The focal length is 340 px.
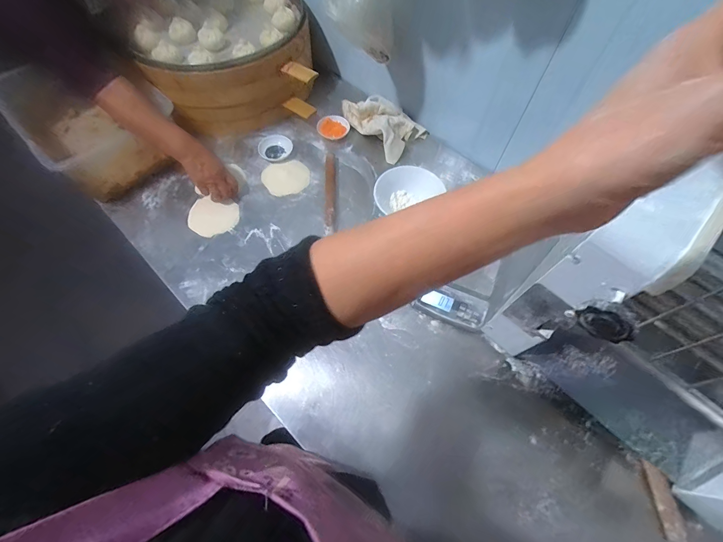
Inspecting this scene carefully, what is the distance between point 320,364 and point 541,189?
582 millimetres

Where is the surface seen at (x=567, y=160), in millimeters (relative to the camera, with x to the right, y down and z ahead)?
(102, -55, 167)

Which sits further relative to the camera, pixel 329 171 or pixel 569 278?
pixel 329 171

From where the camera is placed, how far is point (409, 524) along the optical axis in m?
0.59

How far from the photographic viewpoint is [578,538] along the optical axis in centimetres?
56.4

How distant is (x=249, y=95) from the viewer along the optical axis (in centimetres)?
97.7

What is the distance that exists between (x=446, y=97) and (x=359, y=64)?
1.376 ft

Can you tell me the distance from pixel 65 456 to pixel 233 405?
0.10 metres

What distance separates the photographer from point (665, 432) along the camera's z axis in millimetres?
576

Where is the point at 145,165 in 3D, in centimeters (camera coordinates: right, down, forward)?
(-58.8, -28.7, 91.9)

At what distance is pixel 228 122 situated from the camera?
998 mm

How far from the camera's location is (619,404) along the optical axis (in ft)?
1.99

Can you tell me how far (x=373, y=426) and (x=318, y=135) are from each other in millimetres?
820

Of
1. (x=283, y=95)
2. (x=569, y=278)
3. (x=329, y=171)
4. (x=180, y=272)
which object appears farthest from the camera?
(x=283, y=95)

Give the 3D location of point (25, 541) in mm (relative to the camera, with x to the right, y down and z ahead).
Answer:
(-137, 110, 137)

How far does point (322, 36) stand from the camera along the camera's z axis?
3.593 ft

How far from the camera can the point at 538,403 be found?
26.29 inches

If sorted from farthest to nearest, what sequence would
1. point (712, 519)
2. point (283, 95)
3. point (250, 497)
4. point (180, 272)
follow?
point (283, 95) → point (180, 272) → point (712, 519) → point (250, 497)

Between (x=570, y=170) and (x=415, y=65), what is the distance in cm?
90.5

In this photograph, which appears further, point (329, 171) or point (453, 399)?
point (329, 171)

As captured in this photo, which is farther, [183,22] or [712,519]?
[183,22]

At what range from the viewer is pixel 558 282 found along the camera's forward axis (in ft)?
1.53

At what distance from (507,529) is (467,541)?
0.230 feet
